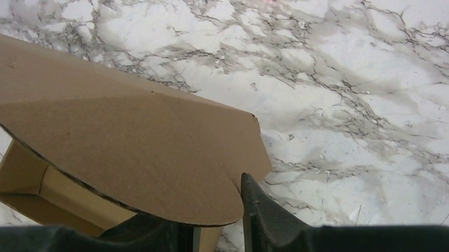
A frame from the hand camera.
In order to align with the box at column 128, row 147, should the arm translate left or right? left
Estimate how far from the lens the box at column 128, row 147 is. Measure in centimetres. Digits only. 8.5
